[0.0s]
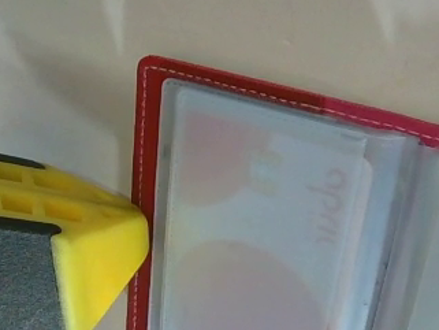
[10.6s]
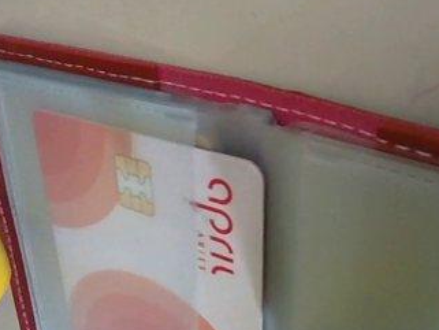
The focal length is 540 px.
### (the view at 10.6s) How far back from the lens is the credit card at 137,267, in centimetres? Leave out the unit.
11.0

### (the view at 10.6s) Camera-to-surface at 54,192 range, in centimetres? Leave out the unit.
11.7

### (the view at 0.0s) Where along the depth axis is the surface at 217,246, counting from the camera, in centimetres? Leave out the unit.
14.6

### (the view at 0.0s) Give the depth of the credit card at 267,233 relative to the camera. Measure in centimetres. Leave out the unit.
13.5

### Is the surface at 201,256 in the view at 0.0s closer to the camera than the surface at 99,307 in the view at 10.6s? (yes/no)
No.

